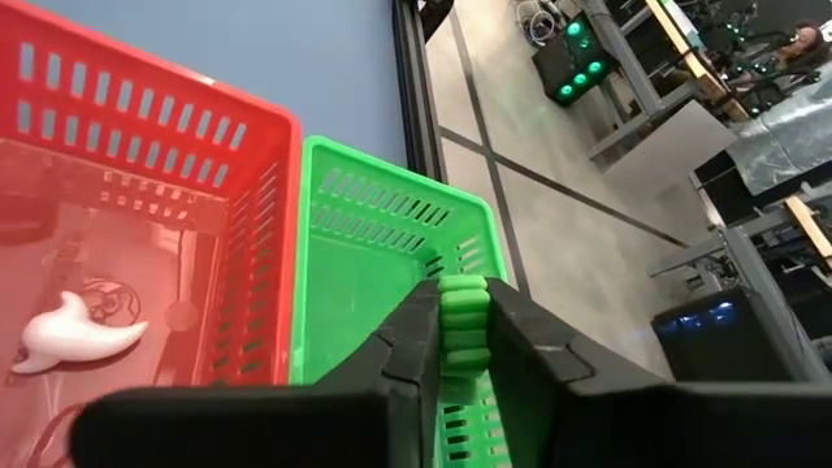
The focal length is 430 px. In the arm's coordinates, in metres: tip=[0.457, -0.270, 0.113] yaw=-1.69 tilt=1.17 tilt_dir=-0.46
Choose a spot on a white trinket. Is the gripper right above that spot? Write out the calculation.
White trinket: at (72, 338)
Where the gripper would land: (454, 306)
Error right in the picture: about -0.077 m
Error up in the picture: about 0.005 m (measured parallel to the ground, though from here the point appears below the landing spot)
Picture right, in the arm's axes = (cos(yaw), sin(yaw)) = (cos(-1.69), sin(-1.69)) = (-0.119, -0.993)
Picture up, in the arm's axes = (-sin(yaw), cos(yaw)) = (0.993, -0.119)
Move = error right * picture right + error up * picture up = -0.077 * (-0.119, -0.993) + 0.005 * (0.993, -0.119) = (0.014, 0.076) m
Goal = tip + move = (0.457, -0.270) + (0.014, 0.076) = (0.471, -0.194) m
Distance to move = sqrt(0.014^2 + 0.076^2) = 0.077 m
Lined up (within 0.02 m)? 0.077 >= 0.02, so no
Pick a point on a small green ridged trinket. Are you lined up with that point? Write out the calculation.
Small green ridged trinket: at (462, 325)
Where the gripper would land: (454, 306)
Error right in the picture: about -0.005 m
Error up in the picture: about -0.010 m
Picture right, in the arm's axes = (cos(yaw), sin(yaw)) = (cos(-1.69), sin(-1.69)) = (-0.119, -0.993)
Picture up, in the arm's axes = (-sin(yaw), cos(yaw)) = (0.993, -0.119)
Move = error right * picture right + error up * picture up = -0.005 * (-0.119, -0.993) + (-0.010) * (0.993, -0.119) = (-0.009, 0.006) m
Goal = tip + move = (0.457, -0.270) + (-0.009, 0.006) = (0.448, -0.264) m
Distance to move = sqrt((-0.009)^2 + 0.006^2) = 0.011 m
Lined up (within 0.02 m)? 0.011 < 0.02, so yes
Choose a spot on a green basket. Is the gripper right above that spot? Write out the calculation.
Green basket: at (377, 247)
Where the gripper would land: (454, 306)
Error right in the picture: about 0.035 m (measured parallel to the ground, though from here the point appears left of the landing spot)
Error up in the picture: about 0.095 m
Picture right, in the arm's axes = (cos(yaw), sin(yaw)) = (cos(-1.69), sin(-1.69)) = (-0.119, -0.993)
Picture up, in the arm's axes = (-sin(yaw), cos(yaw)) = (0.993, -0.119)
Move = error right * picture right + error up * picture up = 0.035 * (-0.119, -0.993) + 0.095 * (0.993, -0.119) = (0.090, -0.046) m
Goal = tip + move = (0.457, -0.270) + (0.090, -0.046) = (0.547, -0.316) m
Distance to move = sqrt(0.090^2 + (-0.046)^2) = 0.101 m
Lined up (within 0.02 m)? 0.101 >= 0.02, so no
